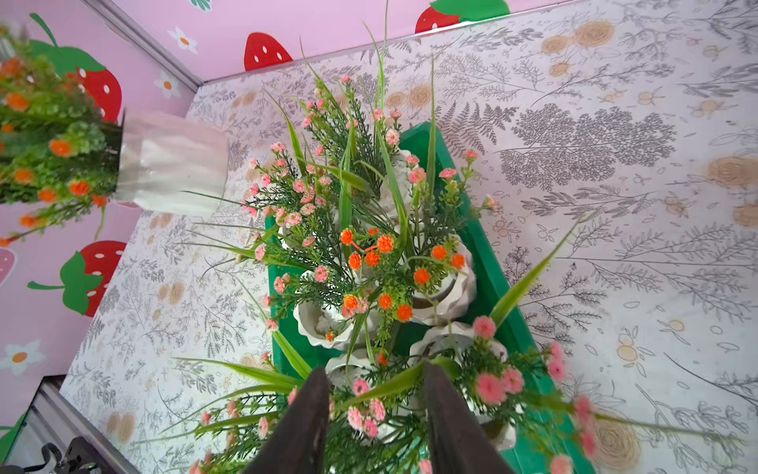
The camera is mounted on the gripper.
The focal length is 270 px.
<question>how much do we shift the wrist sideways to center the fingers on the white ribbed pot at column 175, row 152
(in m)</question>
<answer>Left 0.185 m</answer>
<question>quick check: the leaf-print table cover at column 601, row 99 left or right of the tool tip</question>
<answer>Right</answer>
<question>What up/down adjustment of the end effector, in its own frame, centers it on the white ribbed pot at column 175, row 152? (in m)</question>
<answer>Up 0.041 m</answer>
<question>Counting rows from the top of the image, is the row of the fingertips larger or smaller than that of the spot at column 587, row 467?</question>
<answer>Smaller</answer>
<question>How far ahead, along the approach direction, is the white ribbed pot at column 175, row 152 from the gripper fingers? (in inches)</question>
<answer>About 7.3 in</answer>
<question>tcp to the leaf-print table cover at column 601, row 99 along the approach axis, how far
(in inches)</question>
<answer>About 10.6 in</answer>
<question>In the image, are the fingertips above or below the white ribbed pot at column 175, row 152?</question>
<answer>Below</answer>
